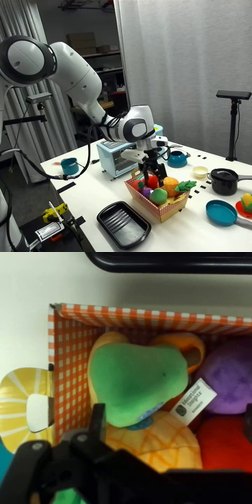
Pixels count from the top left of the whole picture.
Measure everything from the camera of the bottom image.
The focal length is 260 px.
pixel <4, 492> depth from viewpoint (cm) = 8.4
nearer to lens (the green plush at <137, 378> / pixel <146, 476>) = pixel <146, 476>
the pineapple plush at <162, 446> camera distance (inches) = 7.7
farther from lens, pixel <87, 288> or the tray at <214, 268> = pixel <87, 288>
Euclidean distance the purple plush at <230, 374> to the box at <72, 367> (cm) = 14.0
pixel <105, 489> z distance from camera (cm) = 9.7
